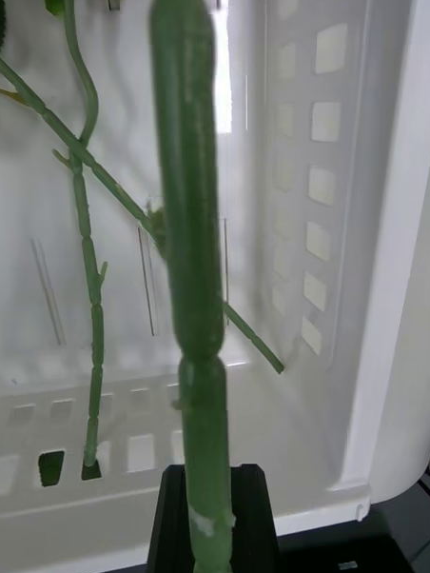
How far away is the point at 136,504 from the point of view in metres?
0.18

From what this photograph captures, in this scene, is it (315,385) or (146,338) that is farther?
(146,338)

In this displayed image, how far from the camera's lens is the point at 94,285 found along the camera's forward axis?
0.22m

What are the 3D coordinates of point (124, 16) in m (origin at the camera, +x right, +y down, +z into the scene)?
(-0.043, -0.127, 0.174)

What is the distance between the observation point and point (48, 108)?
0.18 m

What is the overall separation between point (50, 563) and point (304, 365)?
0.15 metres

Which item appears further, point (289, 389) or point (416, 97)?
point (289, 389)

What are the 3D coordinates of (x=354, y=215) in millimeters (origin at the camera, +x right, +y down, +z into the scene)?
(52, -27, 142)

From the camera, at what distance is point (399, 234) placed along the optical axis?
131mm

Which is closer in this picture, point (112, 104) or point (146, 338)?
point (112, 104)

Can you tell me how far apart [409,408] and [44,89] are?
372 mm

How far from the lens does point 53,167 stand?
193 mm

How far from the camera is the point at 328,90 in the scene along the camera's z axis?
0.14 m

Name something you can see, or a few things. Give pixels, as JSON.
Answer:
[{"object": "green stem", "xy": [187, 203]}]

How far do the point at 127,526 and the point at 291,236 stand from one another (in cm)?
16.5

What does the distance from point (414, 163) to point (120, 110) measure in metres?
0.14

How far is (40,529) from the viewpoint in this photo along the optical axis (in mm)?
174

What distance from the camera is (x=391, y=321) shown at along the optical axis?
14.7 centimetres
